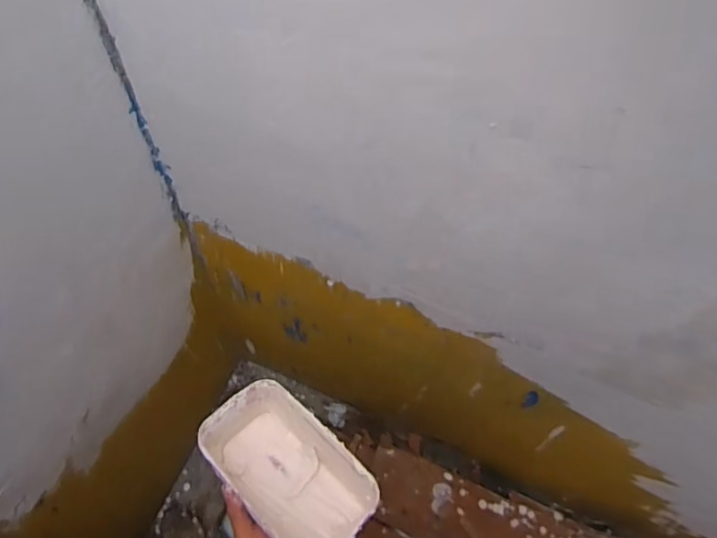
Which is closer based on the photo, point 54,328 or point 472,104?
point 472,104

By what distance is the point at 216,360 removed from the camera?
1420 mm

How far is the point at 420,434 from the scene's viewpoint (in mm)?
1477

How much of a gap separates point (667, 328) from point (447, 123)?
1.298 ft

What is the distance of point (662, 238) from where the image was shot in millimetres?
618

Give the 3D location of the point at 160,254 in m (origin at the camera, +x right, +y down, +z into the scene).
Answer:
(-0.370, -0.026, 0.998)

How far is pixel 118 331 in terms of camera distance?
963mm

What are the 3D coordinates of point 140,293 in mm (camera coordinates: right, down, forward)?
(-405, 45, 985)

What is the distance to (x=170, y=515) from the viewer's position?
1.424 meters

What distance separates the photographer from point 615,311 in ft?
2.412

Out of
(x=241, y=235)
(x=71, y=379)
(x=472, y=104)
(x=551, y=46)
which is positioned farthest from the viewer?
(x=241, y=235)

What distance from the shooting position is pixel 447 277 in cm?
84.1

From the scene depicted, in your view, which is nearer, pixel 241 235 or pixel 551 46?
pixel 551 46

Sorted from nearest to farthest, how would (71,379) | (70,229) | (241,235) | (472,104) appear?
(472,104) < (70,229) < (71,379) < (241,235)

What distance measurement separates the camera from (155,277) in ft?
3.333

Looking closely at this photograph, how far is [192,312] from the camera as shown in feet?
3.943

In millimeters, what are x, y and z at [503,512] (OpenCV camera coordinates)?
(398, 674, 1517)

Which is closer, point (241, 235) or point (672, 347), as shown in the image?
point (672, 347)

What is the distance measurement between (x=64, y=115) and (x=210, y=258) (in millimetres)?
481

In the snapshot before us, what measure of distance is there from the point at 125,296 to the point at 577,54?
786 millimetres

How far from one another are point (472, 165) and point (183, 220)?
604 millimetres

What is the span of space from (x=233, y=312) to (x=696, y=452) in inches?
39.78

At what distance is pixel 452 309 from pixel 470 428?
2.214ft
